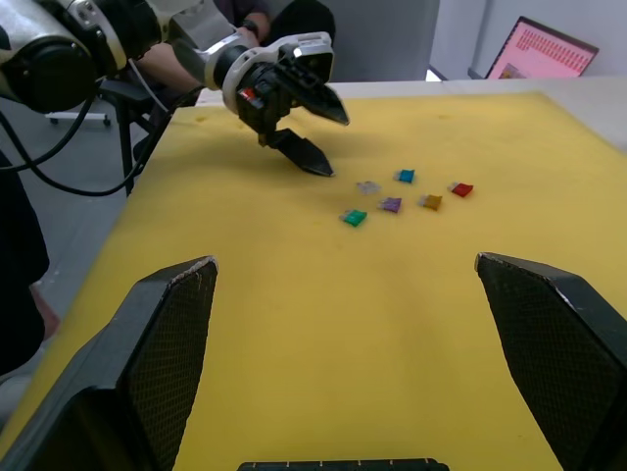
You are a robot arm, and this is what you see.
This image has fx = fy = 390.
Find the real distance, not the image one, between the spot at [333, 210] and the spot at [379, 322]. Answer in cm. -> The Euclidean distance from the spot at [333, 210] to the spot at [379, 322] measures 12 centimeters.
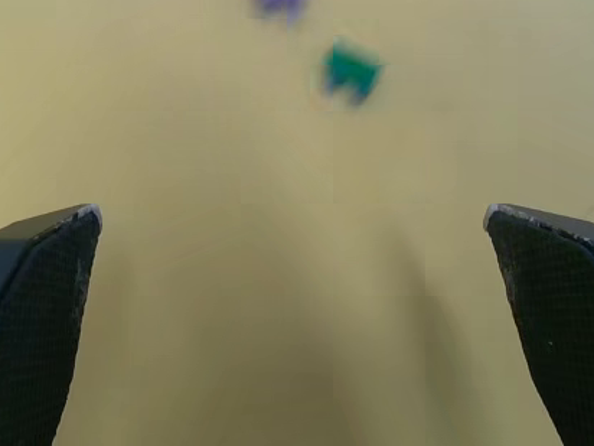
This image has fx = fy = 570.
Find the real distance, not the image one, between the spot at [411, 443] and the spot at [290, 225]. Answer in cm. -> The Euclidean distance from the spot at [411, 443] to the spot at [290, 225] measures 5 centimeters.
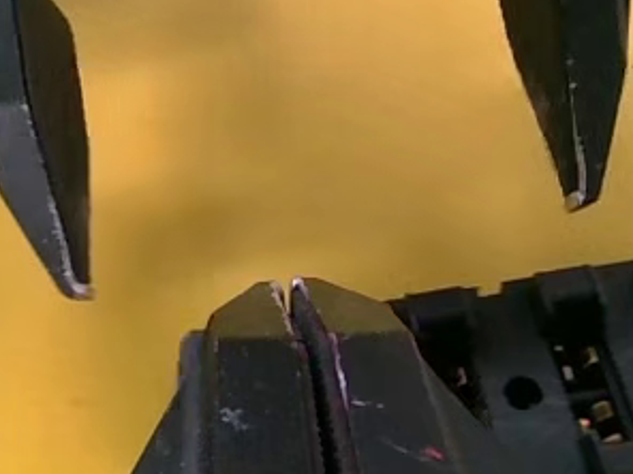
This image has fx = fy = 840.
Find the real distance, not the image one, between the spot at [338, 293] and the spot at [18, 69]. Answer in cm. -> The Euclidean distance from the spot at [338, 293] to the spot at [18, 69] measures 5 centimeters.
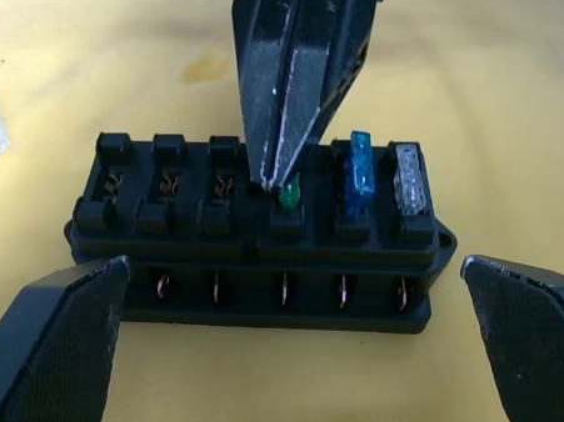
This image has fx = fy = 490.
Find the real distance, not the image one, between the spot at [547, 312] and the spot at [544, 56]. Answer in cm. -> The Euclidean distance from the spot at [547, 312] to the spot at [544, 56] measures 15 centimeters.
